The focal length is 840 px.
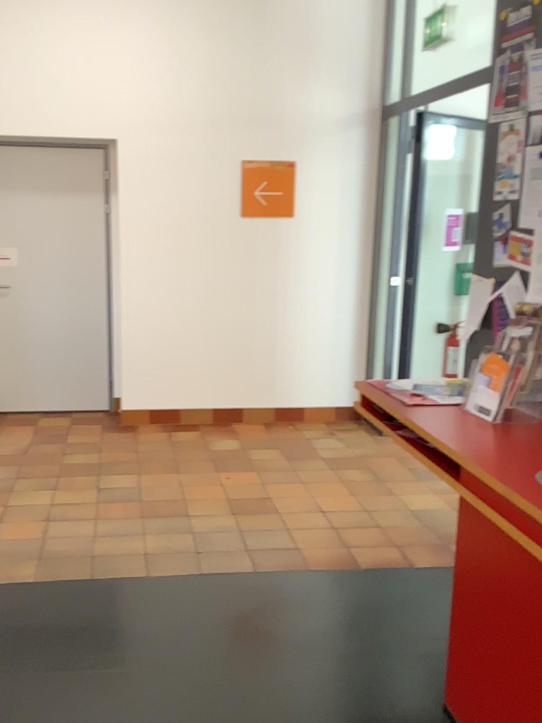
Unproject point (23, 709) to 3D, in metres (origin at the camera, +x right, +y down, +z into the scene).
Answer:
(-0.80, 1.13, 2.63)

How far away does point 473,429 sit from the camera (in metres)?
2.89

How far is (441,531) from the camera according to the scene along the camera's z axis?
437 cm

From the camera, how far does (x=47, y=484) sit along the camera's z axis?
15.8 feet

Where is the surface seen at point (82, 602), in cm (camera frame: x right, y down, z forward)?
(-78, 100, 339)

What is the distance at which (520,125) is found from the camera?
3.20 meters

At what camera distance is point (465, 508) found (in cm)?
262

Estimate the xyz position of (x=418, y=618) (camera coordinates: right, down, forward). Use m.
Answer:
(0.59, 1.03, 3.35)

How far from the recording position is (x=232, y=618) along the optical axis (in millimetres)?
3305

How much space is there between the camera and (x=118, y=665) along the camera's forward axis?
2917 mm

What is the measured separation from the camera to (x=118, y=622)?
10.6 ft

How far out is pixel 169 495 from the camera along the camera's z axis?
15.5 ft
